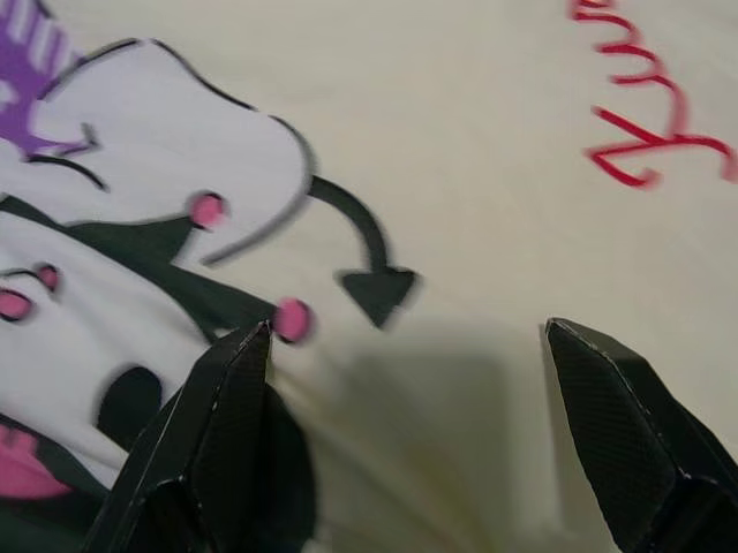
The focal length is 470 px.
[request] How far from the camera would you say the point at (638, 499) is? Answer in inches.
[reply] 2.9 inches
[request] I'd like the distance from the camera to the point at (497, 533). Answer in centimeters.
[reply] 10.1 centimeters
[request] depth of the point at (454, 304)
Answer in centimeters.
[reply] 11.8 centimeters
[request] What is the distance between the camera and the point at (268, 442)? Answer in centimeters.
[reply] 10.3 centimeters
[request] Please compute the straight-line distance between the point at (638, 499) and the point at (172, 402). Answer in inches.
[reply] 3.0 inches
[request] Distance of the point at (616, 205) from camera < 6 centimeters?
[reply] no
